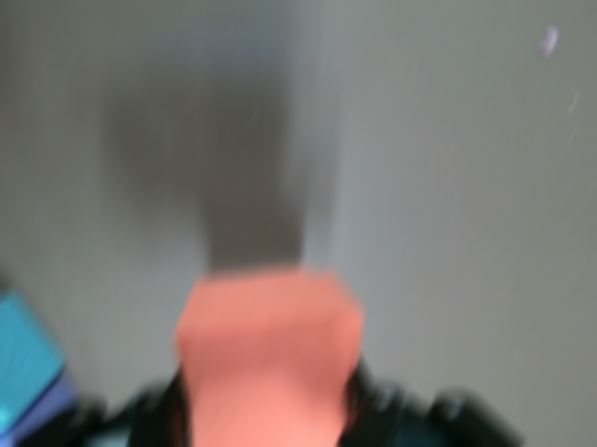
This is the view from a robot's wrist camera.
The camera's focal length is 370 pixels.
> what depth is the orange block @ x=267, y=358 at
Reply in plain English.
About 12.2 cm.
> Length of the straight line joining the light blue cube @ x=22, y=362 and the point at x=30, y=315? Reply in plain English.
Looks like 3.3 cm.
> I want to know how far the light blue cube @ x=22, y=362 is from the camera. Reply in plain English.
It's roughly 21.3 cm from the lens.
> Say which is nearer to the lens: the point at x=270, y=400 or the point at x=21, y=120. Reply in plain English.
The point at x=270, y=400 sits closer.
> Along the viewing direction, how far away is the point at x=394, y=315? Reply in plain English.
26.9 cm from the camera.
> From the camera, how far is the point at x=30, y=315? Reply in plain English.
The point at x=30, y=315 sits about 23.6 cm away.
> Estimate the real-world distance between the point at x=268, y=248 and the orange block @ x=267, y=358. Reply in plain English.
That's roughly 12.9 cm.
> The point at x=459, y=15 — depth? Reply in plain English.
About 23.4 cm.
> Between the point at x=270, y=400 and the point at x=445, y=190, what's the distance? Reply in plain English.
It comes to 19.1 cm.
